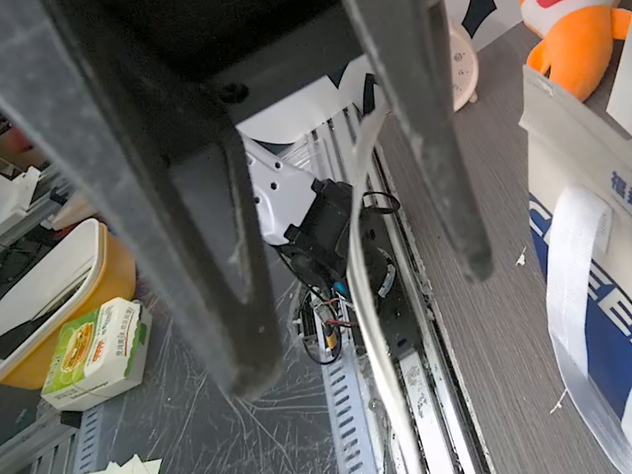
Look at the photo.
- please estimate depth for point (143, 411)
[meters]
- 0.735 meters
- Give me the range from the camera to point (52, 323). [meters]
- 0.814 meters
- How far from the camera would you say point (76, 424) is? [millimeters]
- 800 millimeters
